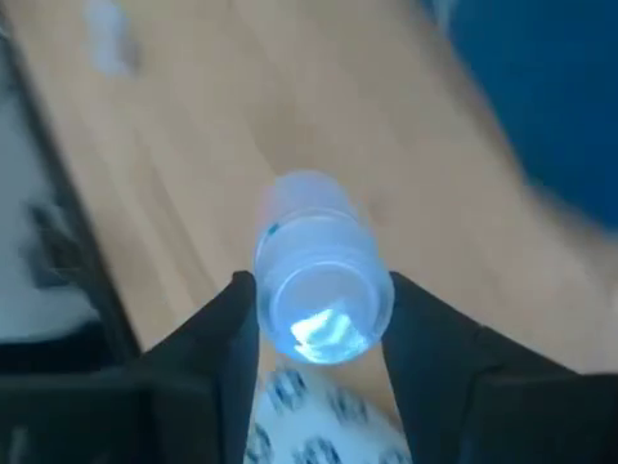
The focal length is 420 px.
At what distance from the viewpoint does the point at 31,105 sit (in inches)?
17.13

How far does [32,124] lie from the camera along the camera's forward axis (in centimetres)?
43.1

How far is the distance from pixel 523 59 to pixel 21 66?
0.502 m

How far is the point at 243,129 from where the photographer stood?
35.7cm

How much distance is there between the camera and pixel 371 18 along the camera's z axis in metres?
0.332

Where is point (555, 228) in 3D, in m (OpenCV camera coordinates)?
(0.160, -0.002, 0.286)

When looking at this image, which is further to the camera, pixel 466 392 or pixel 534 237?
pixel 534 237

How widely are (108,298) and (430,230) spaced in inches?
11.46

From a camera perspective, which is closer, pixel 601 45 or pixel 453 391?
pixel 453 391

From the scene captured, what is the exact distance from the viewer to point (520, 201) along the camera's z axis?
29.2 cm

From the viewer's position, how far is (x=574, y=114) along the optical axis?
23.8cm

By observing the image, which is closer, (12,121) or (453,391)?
(453,391)

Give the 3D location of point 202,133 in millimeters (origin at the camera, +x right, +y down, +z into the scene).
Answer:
(-96, -88, 367)

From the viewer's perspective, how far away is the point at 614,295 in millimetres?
273

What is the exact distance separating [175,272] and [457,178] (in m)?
0.243

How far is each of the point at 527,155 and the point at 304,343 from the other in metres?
0.229

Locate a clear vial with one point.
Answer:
(317, 276)

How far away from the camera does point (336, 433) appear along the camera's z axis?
265 millimetres
